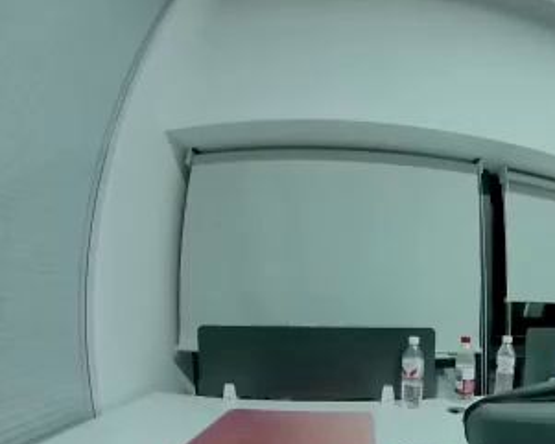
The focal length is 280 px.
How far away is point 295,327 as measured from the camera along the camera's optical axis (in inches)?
33.71

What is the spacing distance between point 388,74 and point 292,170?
559mm

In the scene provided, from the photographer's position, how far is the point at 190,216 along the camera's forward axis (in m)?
1.308

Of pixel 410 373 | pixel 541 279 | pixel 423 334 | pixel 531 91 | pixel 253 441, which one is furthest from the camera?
pixel 531 91

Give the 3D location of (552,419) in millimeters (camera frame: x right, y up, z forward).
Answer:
(77, -54, 39)

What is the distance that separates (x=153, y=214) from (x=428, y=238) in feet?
3.575

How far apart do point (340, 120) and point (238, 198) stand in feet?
1.662

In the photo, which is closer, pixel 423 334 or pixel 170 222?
pixel 423 334

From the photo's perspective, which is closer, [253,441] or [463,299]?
[253,441]

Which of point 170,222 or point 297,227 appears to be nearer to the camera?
point 297,227

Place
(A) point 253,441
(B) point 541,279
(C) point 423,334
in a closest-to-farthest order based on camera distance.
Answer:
(A) point 253,441 < (C) point 423,334 < (B) point 541,279

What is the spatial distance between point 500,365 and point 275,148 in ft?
4.033

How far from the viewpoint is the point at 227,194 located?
4.224 ft

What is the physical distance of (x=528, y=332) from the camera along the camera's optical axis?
24.08 inches

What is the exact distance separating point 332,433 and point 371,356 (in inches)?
11.61

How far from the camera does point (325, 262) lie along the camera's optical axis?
109.0 cm

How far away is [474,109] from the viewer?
98.2cm

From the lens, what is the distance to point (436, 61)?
110.1cm

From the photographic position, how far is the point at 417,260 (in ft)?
3.266

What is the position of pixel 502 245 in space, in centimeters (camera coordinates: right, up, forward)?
(95.4, -4.3, 96.2)

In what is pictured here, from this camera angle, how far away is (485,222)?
985 mm

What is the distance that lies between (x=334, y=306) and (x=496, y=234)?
2.621ft

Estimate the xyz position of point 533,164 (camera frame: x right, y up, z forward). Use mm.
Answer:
(1071, 355, 936)
